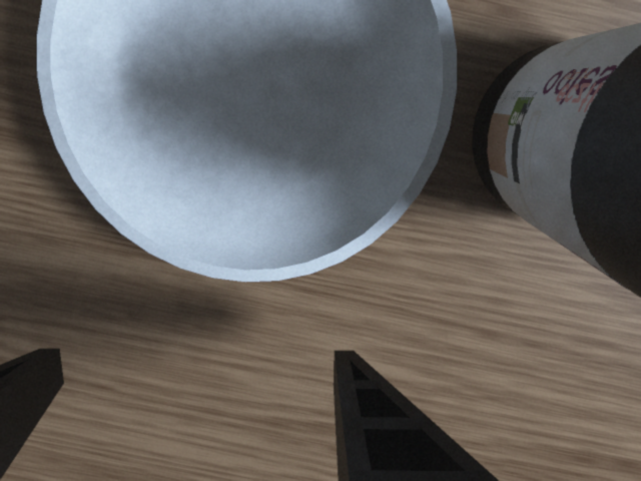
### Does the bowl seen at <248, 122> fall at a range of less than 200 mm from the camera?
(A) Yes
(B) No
A

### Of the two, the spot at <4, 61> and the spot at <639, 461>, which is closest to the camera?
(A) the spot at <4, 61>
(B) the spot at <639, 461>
A

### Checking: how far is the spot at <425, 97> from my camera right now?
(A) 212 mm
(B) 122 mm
B

